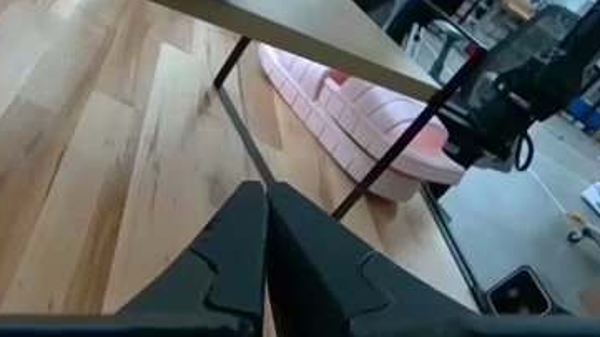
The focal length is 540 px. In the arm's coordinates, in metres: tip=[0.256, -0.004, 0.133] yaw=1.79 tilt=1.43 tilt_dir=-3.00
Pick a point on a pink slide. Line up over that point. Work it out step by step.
Pink slide: at (351, 112)
Spot straight below the gripper: below the image
Offset right in the image ≈ 0.183 m
Offset up in the image ≈ 0.368 m
Image right, in the arm's axes = (cos(yaw), sin(yaw)) = (cos(1.79), sin(1.79)) = (-0.217, 0.976)
Image up, in the arm's axes = (-sin(yaw), cos(yaw)) = (-0.976, -0.217)
Move = offset right × image right + offset up × image up = 0.183 × (-0.217, 0.976) + 0.368 × (-0.976, -0.217) = (-0.399, 0.099) m
Goal = tip + move = (0.256, -0.004) + (-0.399, 0.099) = (-0.143, 0.095) m
Distance to move = √((-0.399)² + 0.099²) = 0.411 m
Already lined up (within 0.02 m)? 0.411 ≥ 0.02, so no
